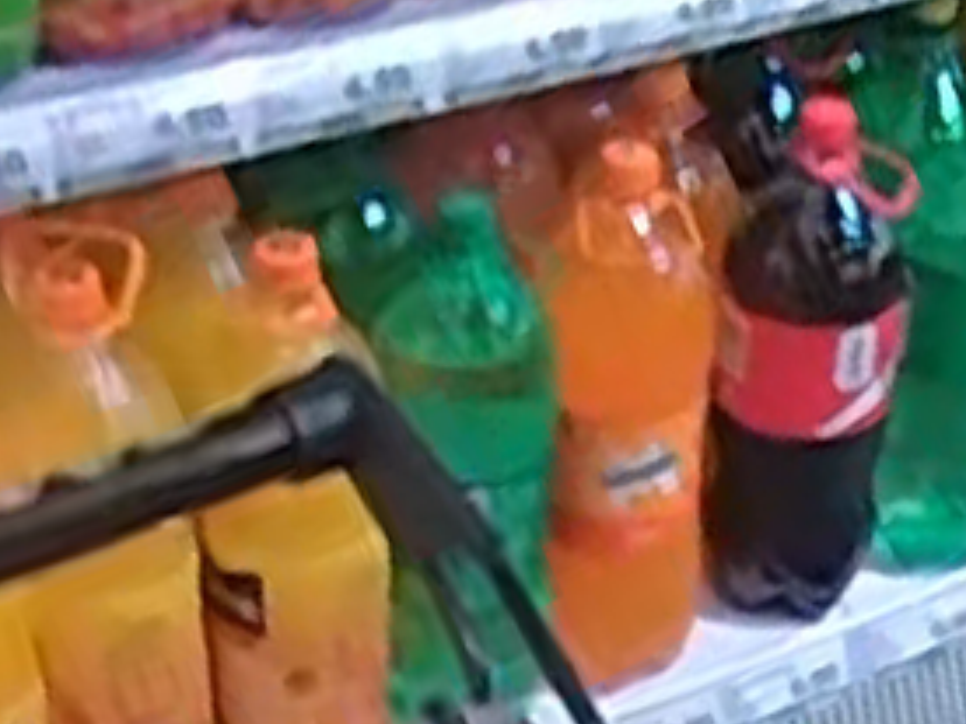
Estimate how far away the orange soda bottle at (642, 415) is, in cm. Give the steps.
Edge pixels: (621, 133), (635, 684)
Real size ≈ 30.7 cm
Size in the image = √((635 - 621)² + (684 - 133)²) = 551 px
Focal length ≈ 2310 px
Distance from the camera = focal length · real size / size in the image = 2310 · 30.7 / 551 = 128.7 cm
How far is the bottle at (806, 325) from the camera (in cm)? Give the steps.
Edge pixels: (826, 91), (786, 625)
Real size ≈ 31.0 cm
Size in the image = √((826 - 786)² + (625 - 91)²) = 535 px
Distance from the camera = focal length · real size / size in the image = 2310 · 31.0 / 535 = 133.9 cm
